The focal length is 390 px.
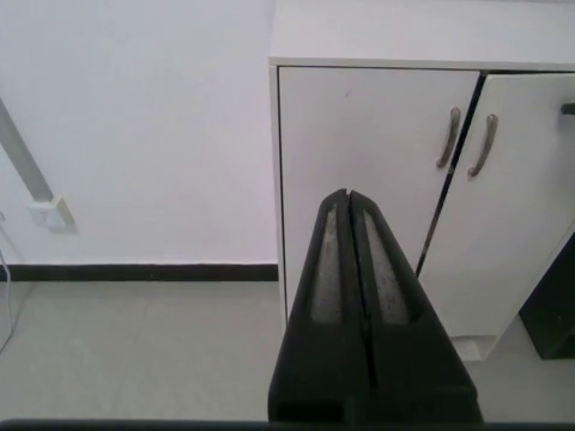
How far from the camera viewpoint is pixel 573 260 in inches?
31.85

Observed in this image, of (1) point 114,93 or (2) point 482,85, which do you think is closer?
(2) point 482,85

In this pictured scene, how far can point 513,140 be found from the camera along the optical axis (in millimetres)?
505

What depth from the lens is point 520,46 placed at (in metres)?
0.47

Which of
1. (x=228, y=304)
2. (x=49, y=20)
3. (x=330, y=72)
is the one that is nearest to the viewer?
(x=330, y=72)

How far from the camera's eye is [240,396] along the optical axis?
0.90 metres

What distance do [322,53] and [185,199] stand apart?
22.75 inches

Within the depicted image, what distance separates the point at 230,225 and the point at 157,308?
309 mm

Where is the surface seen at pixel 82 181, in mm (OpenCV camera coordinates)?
(-451, -75, 898)

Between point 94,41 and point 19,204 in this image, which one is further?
point 19,204

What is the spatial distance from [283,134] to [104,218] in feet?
2.15

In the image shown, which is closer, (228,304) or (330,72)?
(330,72)

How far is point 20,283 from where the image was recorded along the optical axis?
1.12 m

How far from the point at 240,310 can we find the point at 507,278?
0.65m

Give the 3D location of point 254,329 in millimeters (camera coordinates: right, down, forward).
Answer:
(-84, 292, 1011)

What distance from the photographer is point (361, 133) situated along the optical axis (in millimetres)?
494

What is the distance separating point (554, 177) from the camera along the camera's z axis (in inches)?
21.51

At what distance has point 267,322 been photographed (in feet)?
3.36

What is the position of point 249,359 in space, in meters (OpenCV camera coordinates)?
(-0.091, 0.349, 0.956)

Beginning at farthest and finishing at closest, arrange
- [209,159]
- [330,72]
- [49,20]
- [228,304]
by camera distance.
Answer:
[228,304]
[209,159]
[49,20]
[330,72]

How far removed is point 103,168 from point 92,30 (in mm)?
289

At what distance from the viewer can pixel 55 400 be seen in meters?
0.91

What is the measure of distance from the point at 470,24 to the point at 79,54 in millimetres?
643
